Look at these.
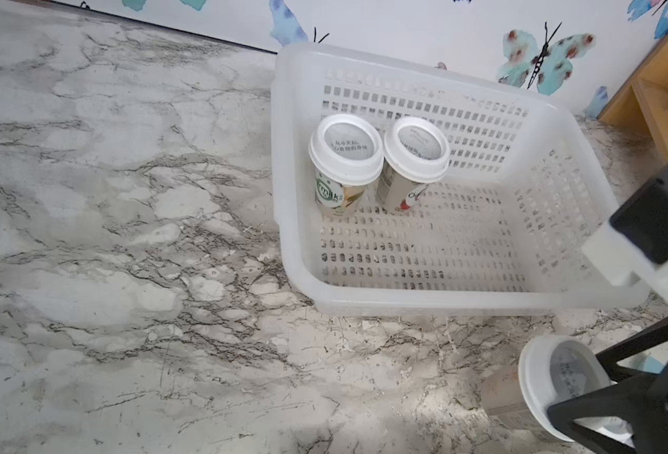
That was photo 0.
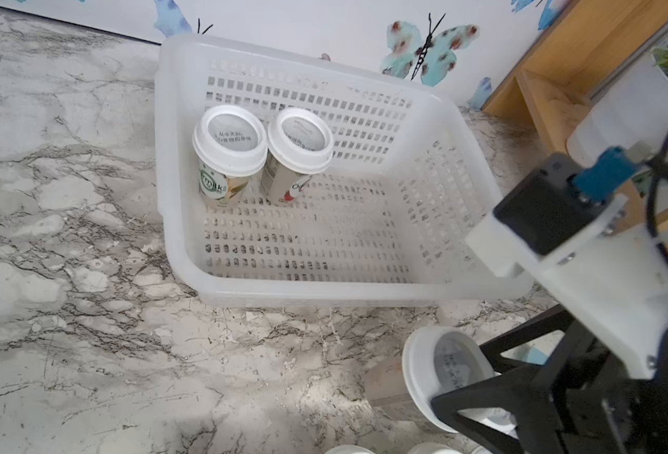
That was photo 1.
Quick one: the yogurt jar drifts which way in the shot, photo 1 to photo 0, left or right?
right

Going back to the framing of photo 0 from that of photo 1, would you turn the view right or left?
left

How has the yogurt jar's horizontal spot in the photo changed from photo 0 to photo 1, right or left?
left

